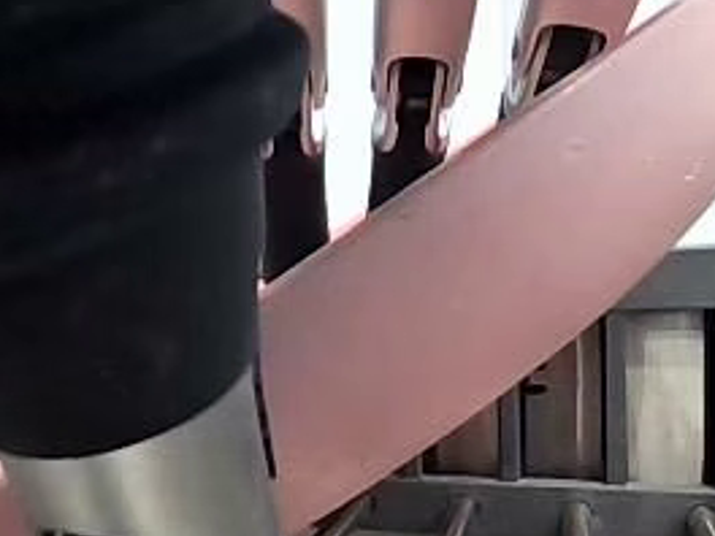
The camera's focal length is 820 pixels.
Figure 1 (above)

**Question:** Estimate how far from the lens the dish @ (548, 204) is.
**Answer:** 113 millimeters

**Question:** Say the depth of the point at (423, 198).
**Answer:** 105 millimeters

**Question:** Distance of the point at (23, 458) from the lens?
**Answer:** 63 millimeters

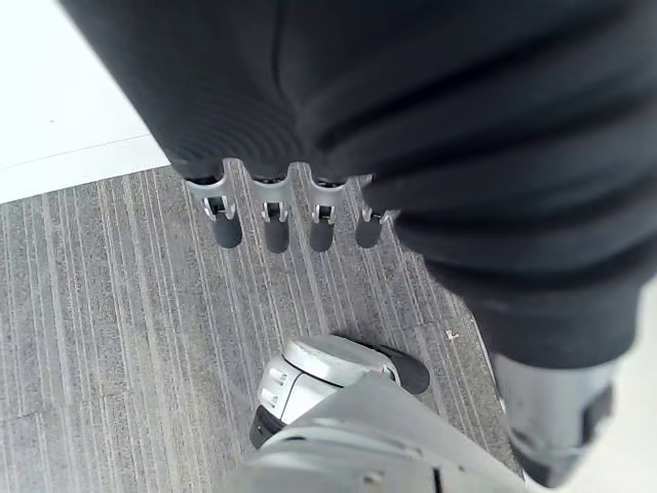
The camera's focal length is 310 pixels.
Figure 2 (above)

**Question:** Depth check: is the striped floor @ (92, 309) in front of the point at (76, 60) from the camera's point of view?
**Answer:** No

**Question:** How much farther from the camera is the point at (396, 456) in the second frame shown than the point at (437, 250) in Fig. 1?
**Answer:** 86 millimeters

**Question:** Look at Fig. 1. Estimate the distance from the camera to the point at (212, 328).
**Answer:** 64 millimeters

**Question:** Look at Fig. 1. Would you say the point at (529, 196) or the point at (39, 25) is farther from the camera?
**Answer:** The point at (529, 196)

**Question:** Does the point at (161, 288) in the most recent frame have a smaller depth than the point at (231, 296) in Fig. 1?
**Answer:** No

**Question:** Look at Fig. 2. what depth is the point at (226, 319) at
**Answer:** 553 millimeters

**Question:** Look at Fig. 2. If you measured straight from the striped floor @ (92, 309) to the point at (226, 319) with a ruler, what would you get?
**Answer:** 231 millimeters

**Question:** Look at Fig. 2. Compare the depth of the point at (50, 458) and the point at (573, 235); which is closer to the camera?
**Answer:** The point at (573, 235)

